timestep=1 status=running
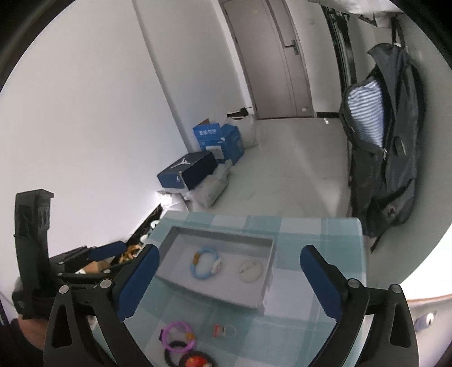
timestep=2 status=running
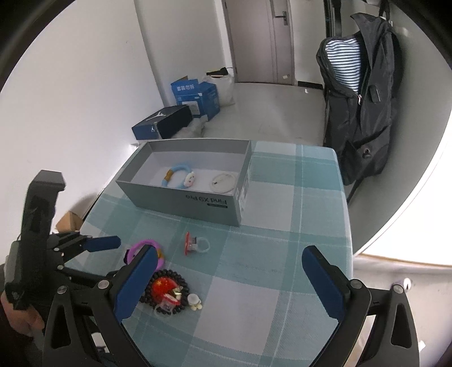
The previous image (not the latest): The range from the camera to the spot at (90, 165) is 0.703 meters.
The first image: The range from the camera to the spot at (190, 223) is 0.379 meters.
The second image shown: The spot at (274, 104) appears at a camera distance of 1.434 meters.
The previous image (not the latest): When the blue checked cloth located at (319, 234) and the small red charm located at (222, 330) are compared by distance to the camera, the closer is the small red charm.
